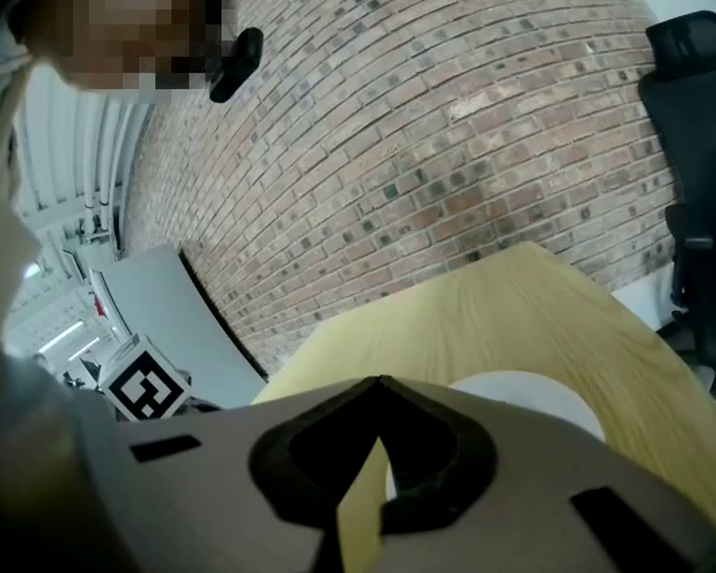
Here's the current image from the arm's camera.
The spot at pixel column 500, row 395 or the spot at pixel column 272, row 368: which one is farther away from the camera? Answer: spot at pixel column 272, row 368
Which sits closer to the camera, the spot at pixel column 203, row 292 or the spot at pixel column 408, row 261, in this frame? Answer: spot at pixel column 408, row 261
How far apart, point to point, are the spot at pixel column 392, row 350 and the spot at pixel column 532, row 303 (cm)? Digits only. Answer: 21.2
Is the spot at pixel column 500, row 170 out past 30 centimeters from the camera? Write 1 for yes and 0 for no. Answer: 1
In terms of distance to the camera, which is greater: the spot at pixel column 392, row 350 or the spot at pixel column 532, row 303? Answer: spot at pixel column 392, row 350
